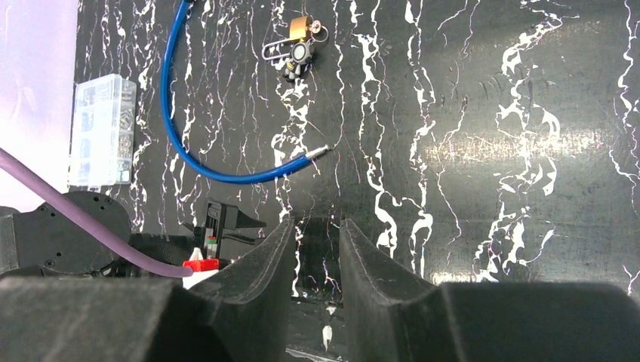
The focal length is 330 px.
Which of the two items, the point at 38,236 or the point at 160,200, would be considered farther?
the point at 160,200

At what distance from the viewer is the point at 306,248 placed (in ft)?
1.374

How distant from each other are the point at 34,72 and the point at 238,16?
1.733 feet

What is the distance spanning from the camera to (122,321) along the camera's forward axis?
31 mm

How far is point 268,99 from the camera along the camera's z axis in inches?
18.34

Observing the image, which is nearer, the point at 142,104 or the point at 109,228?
the point at 109,228

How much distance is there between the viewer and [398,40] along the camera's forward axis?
38.0 cm

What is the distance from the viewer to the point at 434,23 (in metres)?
0.362

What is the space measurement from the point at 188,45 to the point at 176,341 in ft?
2.023

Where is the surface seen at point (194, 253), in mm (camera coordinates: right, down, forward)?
(-113, 62, 293)

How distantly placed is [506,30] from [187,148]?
1.541 ft

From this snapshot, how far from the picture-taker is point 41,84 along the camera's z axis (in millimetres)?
710

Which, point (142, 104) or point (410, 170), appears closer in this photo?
point (410, 170)

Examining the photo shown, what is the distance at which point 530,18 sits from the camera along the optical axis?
31.8 cm

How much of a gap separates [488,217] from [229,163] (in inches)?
13.97

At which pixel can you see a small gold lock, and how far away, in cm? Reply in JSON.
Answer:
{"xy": [300, 29], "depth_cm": 43.1}

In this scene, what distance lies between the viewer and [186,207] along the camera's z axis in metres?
0.531

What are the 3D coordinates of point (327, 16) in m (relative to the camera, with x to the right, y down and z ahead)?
(0.009, -0.221, 0.429)
